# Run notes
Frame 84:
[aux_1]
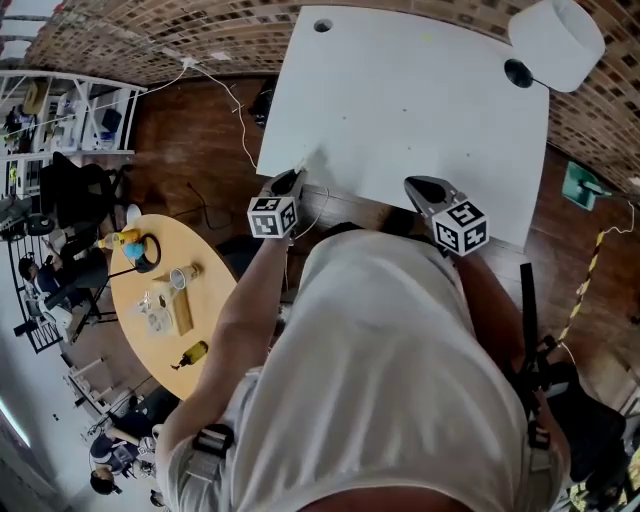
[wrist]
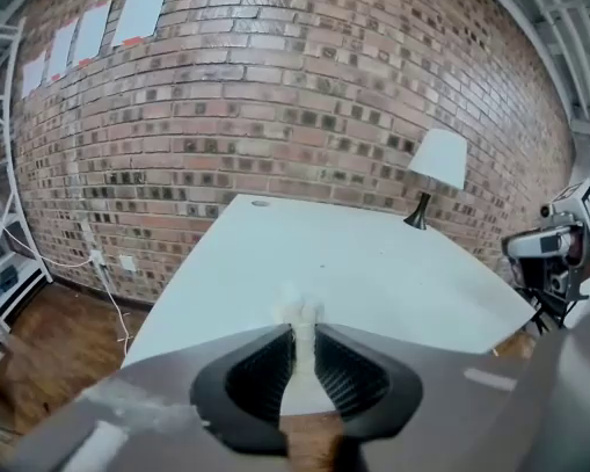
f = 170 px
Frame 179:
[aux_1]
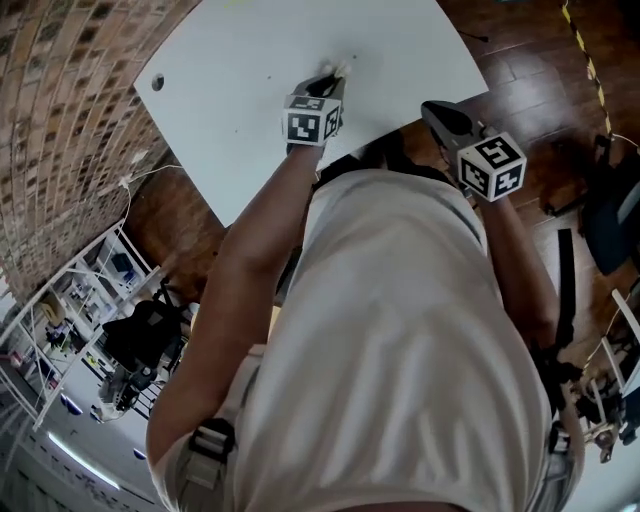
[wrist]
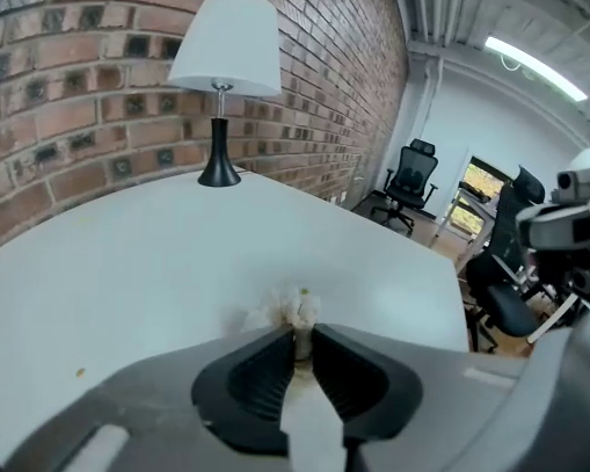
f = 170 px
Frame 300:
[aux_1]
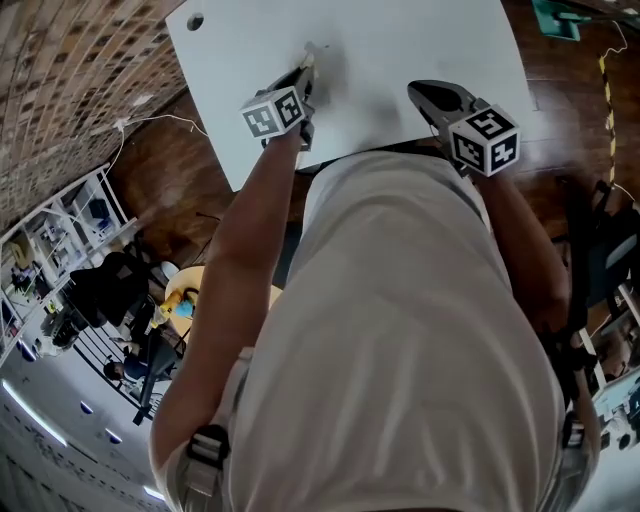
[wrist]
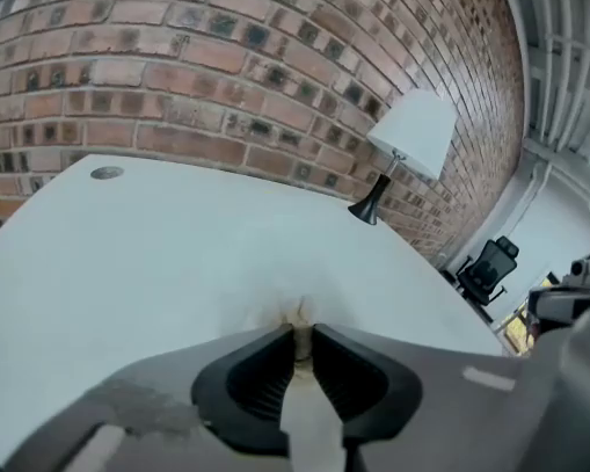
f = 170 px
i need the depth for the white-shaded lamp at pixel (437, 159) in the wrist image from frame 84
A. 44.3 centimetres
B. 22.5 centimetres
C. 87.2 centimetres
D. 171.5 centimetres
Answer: A. 44.3 centimetres
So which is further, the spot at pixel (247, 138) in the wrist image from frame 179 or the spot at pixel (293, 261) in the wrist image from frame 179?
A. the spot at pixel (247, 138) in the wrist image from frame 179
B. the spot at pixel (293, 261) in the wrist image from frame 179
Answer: A. the spot at pixel (247, 138) in the wrist image from frame 179
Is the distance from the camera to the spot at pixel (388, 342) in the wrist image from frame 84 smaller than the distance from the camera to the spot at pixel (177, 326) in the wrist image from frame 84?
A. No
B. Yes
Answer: B. Yes
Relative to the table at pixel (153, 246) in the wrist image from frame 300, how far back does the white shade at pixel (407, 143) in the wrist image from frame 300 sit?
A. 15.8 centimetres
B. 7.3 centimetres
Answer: A. 15.8 centimetres
